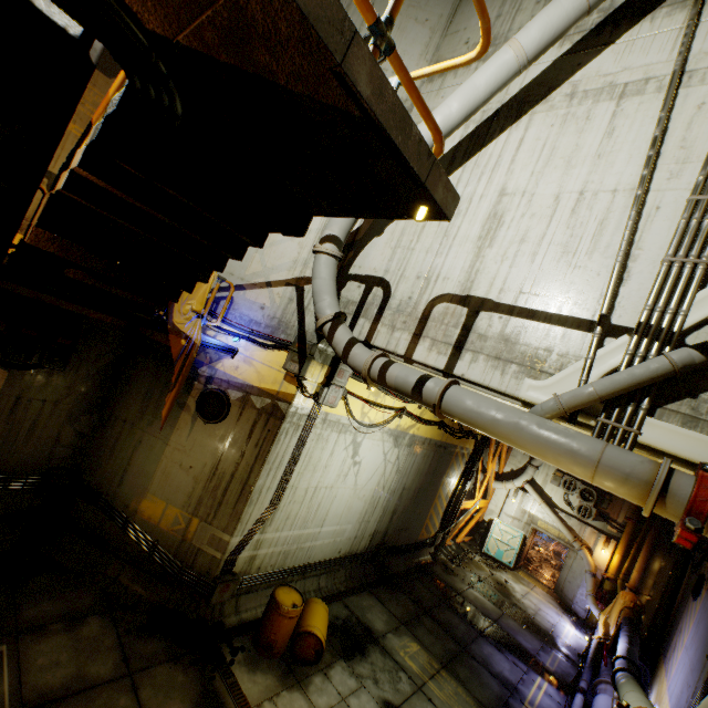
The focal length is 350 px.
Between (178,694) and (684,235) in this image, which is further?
(178,694)

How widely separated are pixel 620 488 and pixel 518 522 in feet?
63.6

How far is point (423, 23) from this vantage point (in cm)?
853

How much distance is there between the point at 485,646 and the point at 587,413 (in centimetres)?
1151

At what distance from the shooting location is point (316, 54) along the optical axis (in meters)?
1.91

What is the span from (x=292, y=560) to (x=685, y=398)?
9.48 m

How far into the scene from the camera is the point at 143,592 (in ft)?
26.3

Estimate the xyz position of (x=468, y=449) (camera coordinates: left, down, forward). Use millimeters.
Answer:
(-5342, 4464, 16516)

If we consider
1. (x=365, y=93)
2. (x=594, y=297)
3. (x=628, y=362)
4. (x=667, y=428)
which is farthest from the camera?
(x=594, y=297)

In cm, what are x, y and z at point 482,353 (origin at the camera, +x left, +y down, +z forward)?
(-205, -1, 562)

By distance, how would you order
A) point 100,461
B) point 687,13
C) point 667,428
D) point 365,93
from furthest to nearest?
point 100,461
point 687,13
point 667,428
point 365,93

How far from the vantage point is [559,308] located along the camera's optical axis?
513cm

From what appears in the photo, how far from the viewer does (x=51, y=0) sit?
2414 mm

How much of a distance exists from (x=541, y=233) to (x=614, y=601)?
18.2 m

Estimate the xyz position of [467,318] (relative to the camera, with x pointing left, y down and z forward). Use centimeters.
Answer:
(-191, -61, 596)

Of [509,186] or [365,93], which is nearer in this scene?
[365,93]

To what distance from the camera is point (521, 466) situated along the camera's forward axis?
20969 mm

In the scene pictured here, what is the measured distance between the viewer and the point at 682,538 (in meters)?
3.30

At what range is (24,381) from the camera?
7434 mm

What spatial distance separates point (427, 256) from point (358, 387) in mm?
4180

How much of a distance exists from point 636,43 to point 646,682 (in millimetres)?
16249

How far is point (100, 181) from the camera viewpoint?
12.6 feet

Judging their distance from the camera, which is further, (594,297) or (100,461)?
(100,461)
